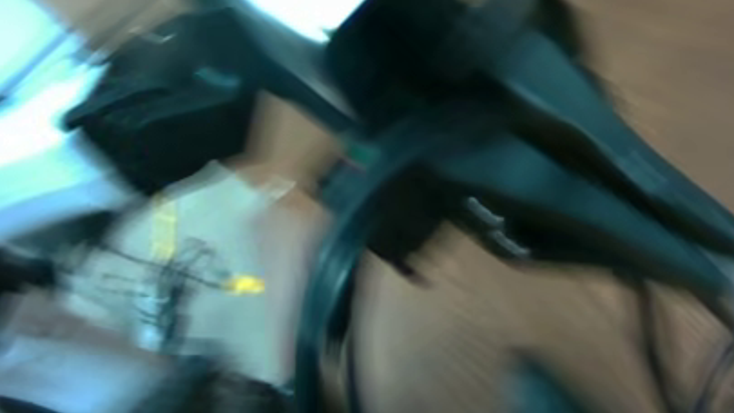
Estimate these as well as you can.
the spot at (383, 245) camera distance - 19 centimeters.
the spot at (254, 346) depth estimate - 84 centimeters.
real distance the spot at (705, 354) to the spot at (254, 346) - 57 centimeters.
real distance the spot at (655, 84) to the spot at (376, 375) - 46 centimeters.
